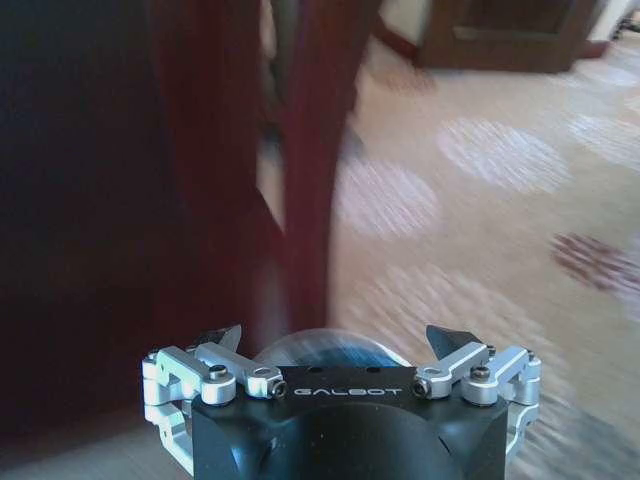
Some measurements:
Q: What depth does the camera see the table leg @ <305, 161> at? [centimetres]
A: about 41 centimetres
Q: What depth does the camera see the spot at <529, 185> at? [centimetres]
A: about 119 centimetres
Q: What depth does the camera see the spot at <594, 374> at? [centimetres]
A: about 74 centimetres
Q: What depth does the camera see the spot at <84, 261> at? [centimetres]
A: about 69 centimetres
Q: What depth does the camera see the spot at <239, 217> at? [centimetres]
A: about 85 centimetres
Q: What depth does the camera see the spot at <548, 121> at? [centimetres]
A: about 154 centimetres
